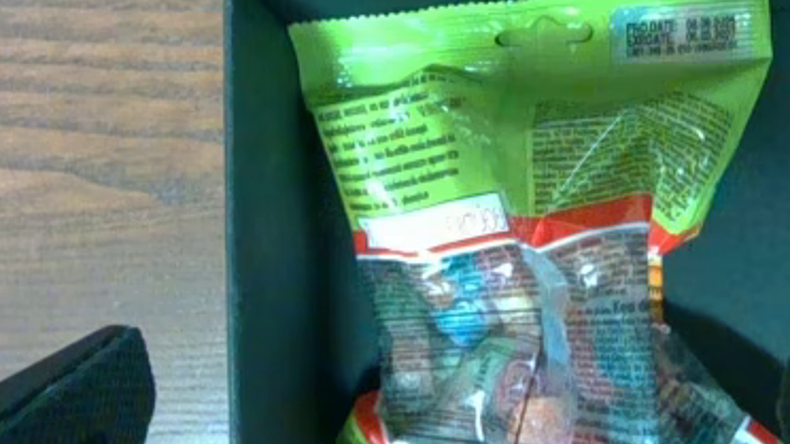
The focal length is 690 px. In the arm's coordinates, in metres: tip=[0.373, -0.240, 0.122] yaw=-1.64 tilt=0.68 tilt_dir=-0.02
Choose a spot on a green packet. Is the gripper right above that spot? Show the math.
Green packet: pixel (531, 120)
Going straight down, the gripper lands at: (471, 320)
Gap right in the picture ≈ 0.017 m
Gap up in the picture ≈ 0.055 m
Picture right, in the arm's axes = (cos(yaw), sin(yaw)) = (cos(-1.64), sin(-1.64)) = (-0.069, -0.998)
Picture up, in the arm's axes = (-sin(yaw), cos(yaw)) = (0.998, -0.069)
Move = gap right · picture right + gap up · picture up = 0.017 · (-0.069, -0.998) + 0.055 · (0.998, -0.069) = (0.054, -0.021) m
Target = tip + move = (0.373, -0.240) + (0.054, -0.021) = (0.427, -0.261) m
Length of the move = √(0.054² + (-0.021)²) = 0.058 m
Lined up (within 0.02 m)? 0.058 ≥ 0.02, so no
